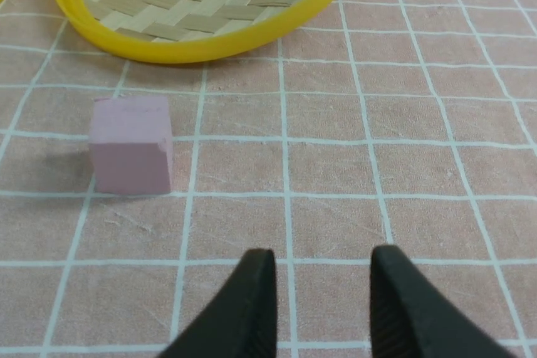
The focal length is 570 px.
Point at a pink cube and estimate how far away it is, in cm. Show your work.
Location: (129, 128)
Edges: (130, 96), (130, 194)
Apparent span = 194 - 96 = 98 px
Real span ~ 4.7 cm
Distance = focal length * real span / apparent span = 570 * 4.7 / 98 = 27.3 cm
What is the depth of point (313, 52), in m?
0.378
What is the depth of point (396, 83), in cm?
35.9
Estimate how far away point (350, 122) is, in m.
0.328
